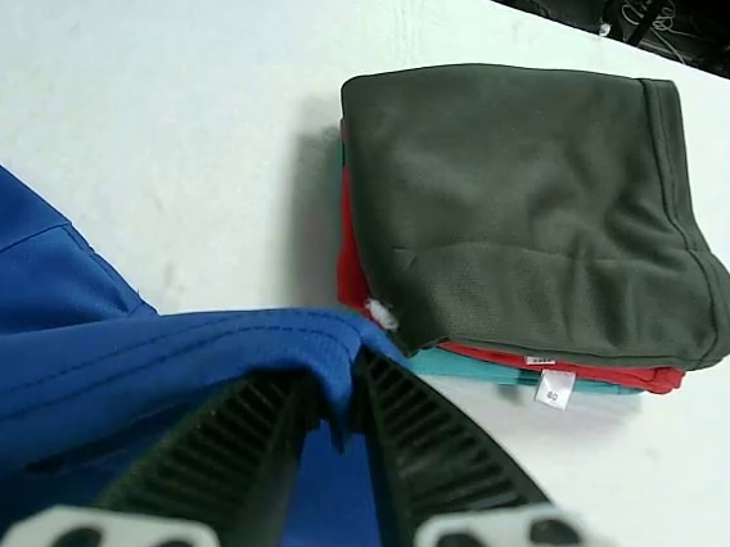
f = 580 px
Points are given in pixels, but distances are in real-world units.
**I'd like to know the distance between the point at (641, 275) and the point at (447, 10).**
9.4 inches

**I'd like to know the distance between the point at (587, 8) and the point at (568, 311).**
68.6 inches

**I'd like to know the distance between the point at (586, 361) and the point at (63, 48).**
11.1 inches

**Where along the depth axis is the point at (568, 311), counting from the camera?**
8.8 inches

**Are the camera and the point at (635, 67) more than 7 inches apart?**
yes

